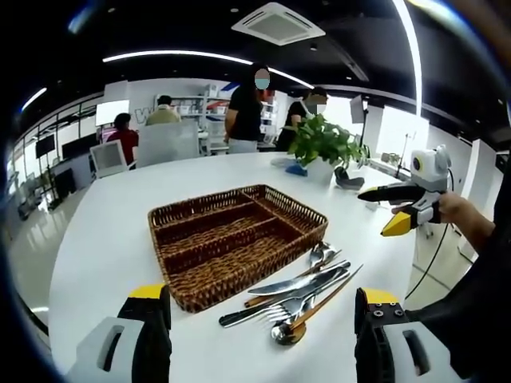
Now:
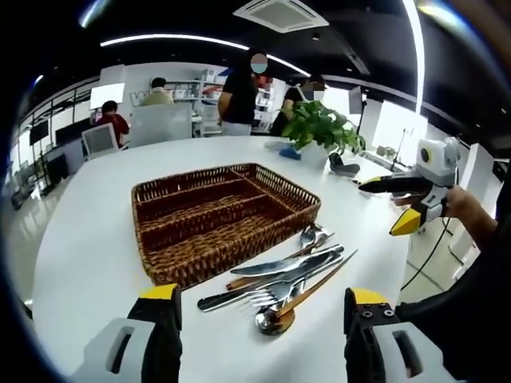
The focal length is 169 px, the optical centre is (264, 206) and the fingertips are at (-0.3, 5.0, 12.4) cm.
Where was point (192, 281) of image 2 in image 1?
[214, 300]
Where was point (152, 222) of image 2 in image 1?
[171, 245]
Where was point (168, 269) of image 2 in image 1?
[193, 292]
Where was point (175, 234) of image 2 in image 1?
[194, 258]
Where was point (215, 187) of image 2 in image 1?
[228, 211]
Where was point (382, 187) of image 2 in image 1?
[380, 196]
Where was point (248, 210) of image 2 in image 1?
[260, 232]
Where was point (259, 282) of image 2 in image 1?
[273, 299]
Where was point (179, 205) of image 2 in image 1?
[194, 229]
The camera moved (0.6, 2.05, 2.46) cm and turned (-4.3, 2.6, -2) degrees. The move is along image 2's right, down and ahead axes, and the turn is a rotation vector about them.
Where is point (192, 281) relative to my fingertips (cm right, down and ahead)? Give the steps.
In image 1: (214, 300)
Lens distortion: significant, but it mostly cancels in the depth
With the camera's turn undone = (214, 300) rotated by (4.3, -2.6, 2) degrees = (205, 283)
Parallax in x = 205 - 192 = 13 px
Pixels from centre = 205 - 264 = -59 px
Depth = (focal length × move right - pixels from centre × move ahead) / parallax = (169 × 0.6 - (-59) × 2.46) / 13 = (101.4 - (-145.14)) / 13 = 246.54 / 13 = 19.0 cm
Right of the camera ≈ -9.3 cm
Down from the camera ≈ 9.8 cm
From the fingertips = (right, down, depth) - fingertips = (-9.3, 9.8, 19.0) - (-0.3, 5.0, 12.4) = (-9.0, 4.8, 6.6) cm
Between the fingers? no
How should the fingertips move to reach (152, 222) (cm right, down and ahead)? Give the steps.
In image 1: (171, 245)
Lens distortion: too large to triangulate
Depth by eye ≈ 26.6 cm
Right of the camera ≈ -21.1 cm
Down from the camera ≈ 3.0 cm
From the fingertips = (right, down, depth) - fingertips = (-21.1, 3.0, 26.6) - (-0.3, 5.0, 12.4) = (-20.8, -2.0, 14.2) cm
Between the fingers? no
